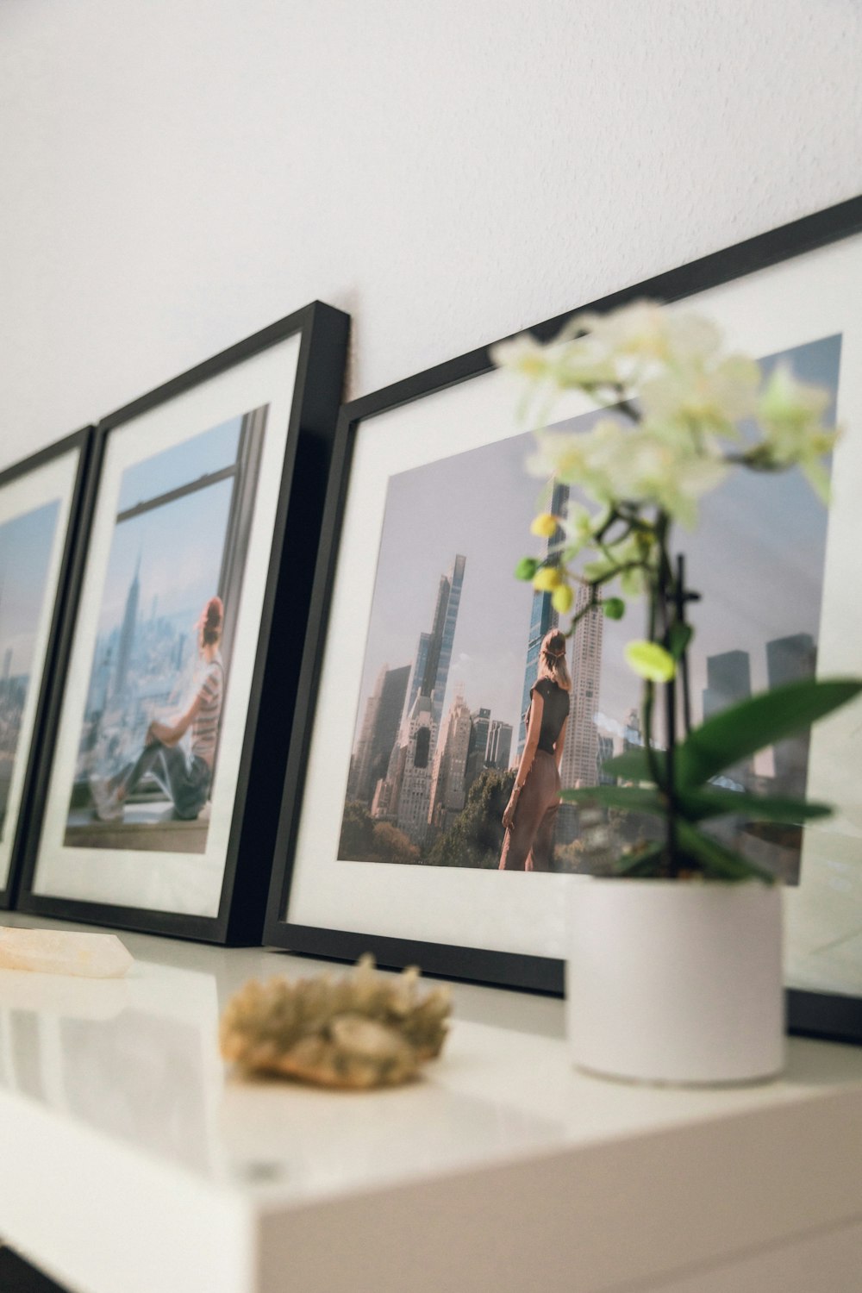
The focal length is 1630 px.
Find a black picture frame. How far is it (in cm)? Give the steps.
Position in the image: (276, 617)
Edges: (157, 933), (296, 312)
Apparent span = sqrt((296 - 157)^2 + (933 - 312)^2) = 636 px
Physical span ≈ 50.8 cm
Depth = focal length * physical span / apparent span = 1630 * 50.8 / 636 = 130.2 cm
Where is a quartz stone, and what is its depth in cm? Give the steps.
Position in the image: (336, 1027)
Edges: (220, 1034), (447, 1024)
Apparent span = sqrt((447 - 220)^2 + (1034 - 1024)^2) = 227 px
Physical span ≈ 10.8 cm
Depth = focal length * physical span / apparent span = 1630 * 10.8 / 227 = 77.6 cm
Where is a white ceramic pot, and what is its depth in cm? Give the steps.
Position in the image: (675, 980)
Edges: (569, 952), (783, 1008)
Apparent span = sqrt((783 - 569)^2 + (1008 - 952)^2) = 221 px
Physical span ≈ 10.6 cm
Depth = focal length * physical span / apparent span = 1630 * 10.6 / 221 = 78.2 cm
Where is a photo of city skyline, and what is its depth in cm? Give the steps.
Position in the image: (502, 627)
Edges: (354, 747), (823, 527)
Apparent span = sqrt((823 - 354)^2 + (747 - 527)^2) = 518 px
Physical span ≈ 35.7 cm
Depth = focal length * physical span / apparent span = 1630 * 35.7 / 518 = 112.3 cm
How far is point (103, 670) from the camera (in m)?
1.504
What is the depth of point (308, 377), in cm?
132.0
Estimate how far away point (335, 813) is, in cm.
119.5
